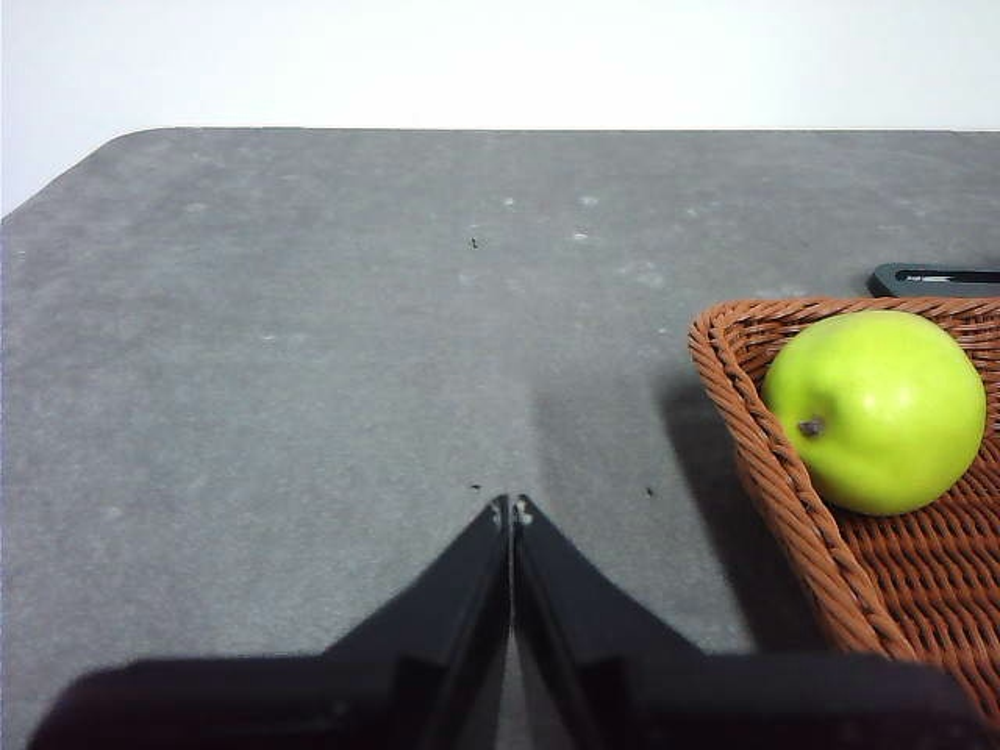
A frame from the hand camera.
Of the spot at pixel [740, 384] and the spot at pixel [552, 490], the spot at pixel [740, 384] is higher.
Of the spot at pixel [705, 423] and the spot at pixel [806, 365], the spot at pixel [806, 365] is higher.
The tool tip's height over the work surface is 0.112 m.
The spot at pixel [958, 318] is 0.061 m above the work surface.
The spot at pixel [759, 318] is 0.062 m above the work surface.
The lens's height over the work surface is 0.209 m.
